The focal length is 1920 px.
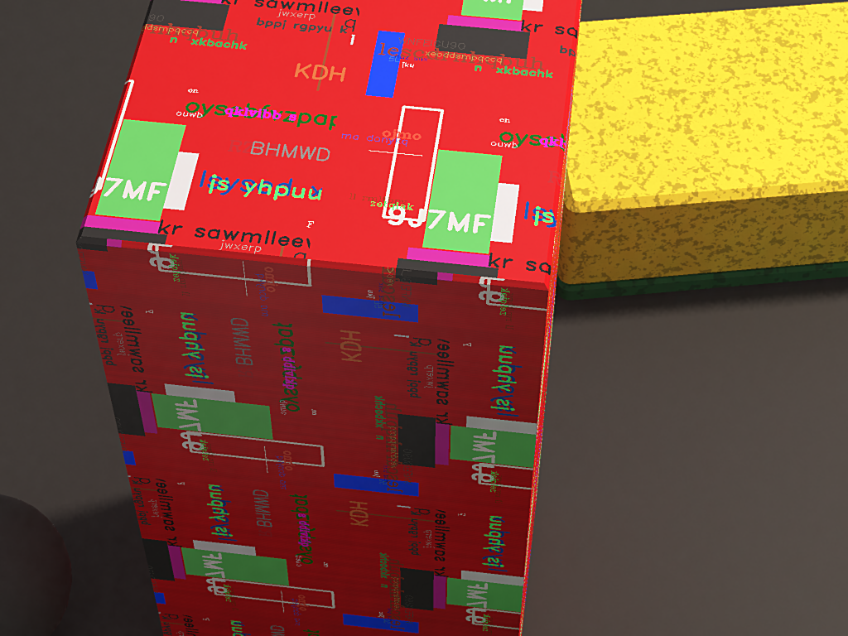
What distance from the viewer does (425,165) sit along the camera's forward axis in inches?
12.35

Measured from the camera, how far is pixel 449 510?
35.4 centimetres

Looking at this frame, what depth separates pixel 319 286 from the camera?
30.6 cm

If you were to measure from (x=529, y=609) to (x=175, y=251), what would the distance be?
0.616 feet

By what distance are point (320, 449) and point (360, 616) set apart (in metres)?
0.061

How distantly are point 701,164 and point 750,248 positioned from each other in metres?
0.028

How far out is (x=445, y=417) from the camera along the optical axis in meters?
0.331

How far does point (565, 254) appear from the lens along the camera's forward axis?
502 millimetres

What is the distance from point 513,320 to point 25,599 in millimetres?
171

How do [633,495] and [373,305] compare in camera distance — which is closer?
[373,305]

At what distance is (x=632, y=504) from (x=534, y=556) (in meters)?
0.029

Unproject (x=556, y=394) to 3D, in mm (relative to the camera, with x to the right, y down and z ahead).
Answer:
(34, 20, 499)

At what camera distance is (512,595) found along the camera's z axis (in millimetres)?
377

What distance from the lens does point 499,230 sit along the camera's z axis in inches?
12.02

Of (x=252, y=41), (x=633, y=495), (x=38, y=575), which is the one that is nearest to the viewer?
(x=252, y=41)

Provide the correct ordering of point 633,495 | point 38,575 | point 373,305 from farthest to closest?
point 633,495, point 38,575, point 373,305

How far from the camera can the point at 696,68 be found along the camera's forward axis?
0.515m

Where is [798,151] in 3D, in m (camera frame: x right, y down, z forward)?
(0.097, -0.043, 0.497)

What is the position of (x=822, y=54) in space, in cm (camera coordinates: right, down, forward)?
(10.8, -7.1, 51.9)

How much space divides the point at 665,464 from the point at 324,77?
0.194 metres

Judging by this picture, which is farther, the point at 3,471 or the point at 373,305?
the point at 3,471

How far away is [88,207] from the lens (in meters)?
0.309
